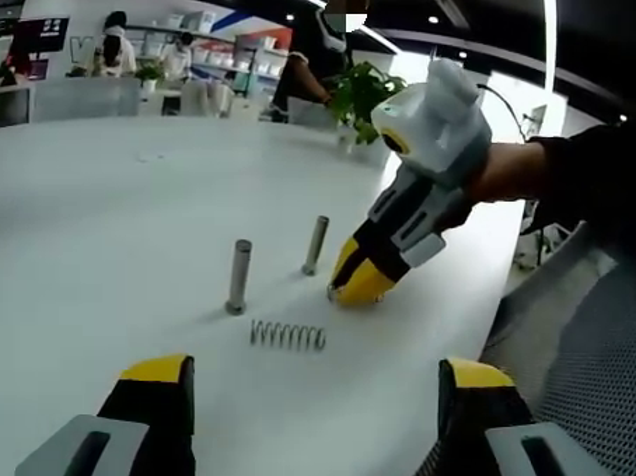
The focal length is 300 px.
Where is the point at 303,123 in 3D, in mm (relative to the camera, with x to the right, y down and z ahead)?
(-83, -612, 1510)

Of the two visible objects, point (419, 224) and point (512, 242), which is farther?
point (512, 242)

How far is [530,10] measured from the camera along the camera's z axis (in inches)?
86.98

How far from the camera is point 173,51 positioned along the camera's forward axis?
368.0 centimetres

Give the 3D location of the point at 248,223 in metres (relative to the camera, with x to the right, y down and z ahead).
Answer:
(-0.085, -0.018, 0.356)

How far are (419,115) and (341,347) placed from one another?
172mm

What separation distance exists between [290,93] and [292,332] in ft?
5.056

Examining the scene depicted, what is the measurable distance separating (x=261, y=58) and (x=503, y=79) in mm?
4093

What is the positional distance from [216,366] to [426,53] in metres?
6.130

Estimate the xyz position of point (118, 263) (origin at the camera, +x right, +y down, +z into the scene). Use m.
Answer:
(-0.177, 0.025, 0.220)

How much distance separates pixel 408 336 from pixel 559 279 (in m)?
0.209

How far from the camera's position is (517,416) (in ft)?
0.203

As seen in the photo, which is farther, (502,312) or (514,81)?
(514,81)

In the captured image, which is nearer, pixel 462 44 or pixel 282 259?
pixel 282 259

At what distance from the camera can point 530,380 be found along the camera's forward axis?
18.0 cm

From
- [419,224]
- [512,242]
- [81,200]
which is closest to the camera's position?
[419,224]

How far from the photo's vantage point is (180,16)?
3.581 m

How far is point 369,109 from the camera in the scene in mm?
841

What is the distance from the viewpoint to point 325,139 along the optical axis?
1.193 meters

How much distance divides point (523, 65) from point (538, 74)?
13.26 inches

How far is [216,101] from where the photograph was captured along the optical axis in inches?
102.17

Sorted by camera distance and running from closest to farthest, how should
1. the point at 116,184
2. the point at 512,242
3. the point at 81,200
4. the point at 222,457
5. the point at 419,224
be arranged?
the point at 222,457 → the point at 419,224 → the point at 81,200 → the point at 116,184 → the point at 512,242

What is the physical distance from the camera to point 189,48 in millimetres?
3797
